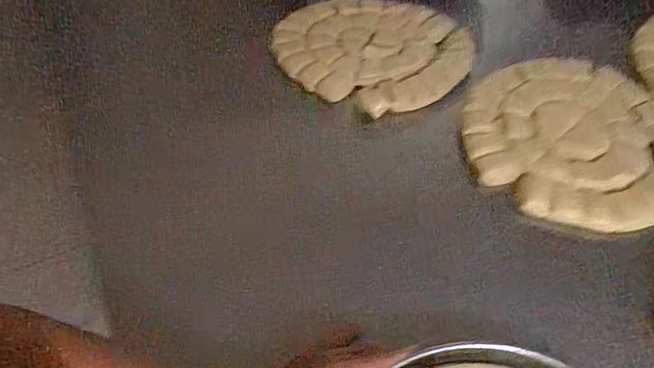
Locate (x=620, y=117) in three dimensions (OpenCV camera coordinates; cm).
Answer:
(40.9, -9.2, 67.9)

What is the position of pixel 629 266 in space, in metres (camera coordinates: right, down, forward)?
(0.345, 0.095, 0.549)

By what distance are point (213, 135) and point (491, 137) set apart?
0.385m

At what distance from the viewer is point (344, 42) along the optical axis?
29.33 inches

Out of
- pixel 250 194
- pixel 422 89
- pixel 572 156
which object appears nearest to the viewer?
pixel 250 194

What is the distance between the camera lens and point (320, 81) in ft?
2.346

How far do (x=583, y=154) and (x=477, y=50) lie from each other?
0.792ft

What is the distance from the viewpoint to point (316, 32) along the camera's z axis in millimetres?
764

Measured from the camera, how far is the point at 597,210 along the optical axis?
583 mm

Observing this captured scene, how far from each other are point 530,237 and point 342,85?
0.333m

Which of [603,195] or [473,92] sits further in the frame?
[473,92]

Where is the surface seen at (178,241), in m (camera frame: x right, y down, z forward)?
(-0.144, 0.056, 0.473)

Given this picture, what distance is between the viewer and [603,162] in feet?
2.057

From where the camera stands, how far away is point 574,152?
0.637 meters

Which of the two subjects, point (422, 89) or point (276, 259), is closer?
point (276, 259)

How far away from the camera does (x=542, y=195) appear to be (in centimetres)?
59.2

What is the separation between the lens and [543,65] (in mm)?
738

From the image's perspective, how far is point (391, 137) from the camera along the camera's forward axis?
66.5 cm

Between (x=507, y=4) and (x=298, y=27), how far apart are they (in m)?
0.390

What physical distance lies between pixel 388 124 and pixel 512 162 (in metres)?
0.172

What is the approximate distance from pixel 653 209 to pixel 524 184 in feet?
0.515

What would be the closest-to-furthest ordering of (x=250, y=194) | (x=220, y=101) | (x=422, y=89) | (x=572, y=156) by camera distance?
(x=220, y=101) < (x=250, y=194) < (x=572, y=156) < (x=422, y=89)

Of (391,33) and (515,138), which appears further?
(391,33)
